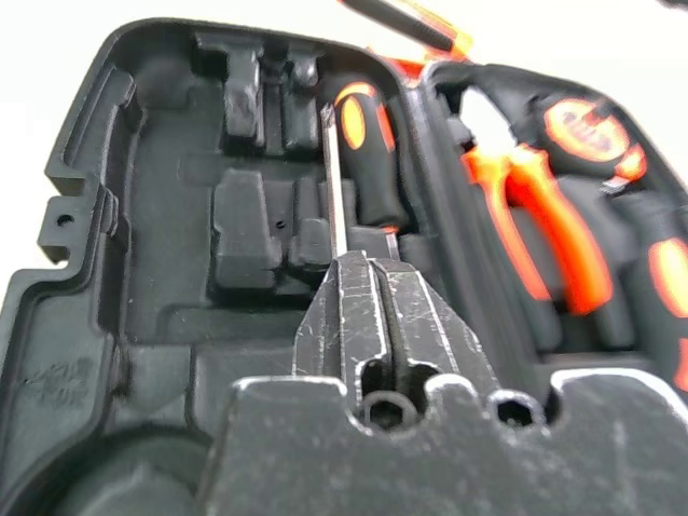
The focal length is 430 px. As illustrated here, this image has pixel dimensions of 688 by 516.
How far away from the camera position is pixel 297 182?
0.17m

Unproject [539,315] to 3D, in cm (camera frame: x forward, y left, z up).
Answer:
(15.4, -7.1, -2.1)

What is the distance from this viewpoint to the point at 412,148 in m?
0.19

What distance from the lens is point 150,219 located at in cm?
15.8

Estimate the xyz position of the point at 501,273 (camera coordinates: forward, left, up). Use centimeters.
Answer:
(16.0, -5.9, -0.6)

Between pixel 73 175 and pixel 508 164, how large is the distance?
177mm

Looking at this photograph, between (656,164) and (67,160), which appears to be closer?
(67,160)

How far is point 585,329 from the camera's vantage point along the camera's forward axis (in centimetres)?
16.3

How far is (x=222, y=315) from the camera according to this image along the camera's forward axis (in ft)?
0.47

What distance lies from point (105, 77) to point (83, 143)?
3.6cm

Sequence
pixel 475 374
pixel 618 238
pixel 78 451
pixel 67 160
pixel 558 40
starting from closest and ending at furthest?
pixel 475 374, pixel 78 451, pixel 67 160, pixel 618 238, pixel 558 40

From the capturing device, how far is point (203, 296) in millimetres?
147

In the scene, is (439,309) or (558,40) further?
(558,40)

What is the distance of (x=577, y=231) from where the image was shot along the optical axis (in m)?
0.18

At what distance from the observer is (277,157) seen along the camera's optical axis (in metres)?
0.19

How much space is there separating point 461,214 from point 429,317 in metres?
0.11

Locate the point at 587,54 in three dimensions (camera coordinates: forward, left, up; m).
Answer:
(0.347, -0.199, 0.167)

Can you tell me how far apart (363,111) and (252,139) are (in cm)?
5.2

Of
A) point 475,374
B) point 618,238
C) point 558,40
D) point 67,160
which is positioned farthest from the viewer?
point 558,40

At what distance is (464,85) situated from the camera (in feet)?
0.76

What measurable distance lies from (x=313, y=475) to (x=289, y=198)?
0.443ft

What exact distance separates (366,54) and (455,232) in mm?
112
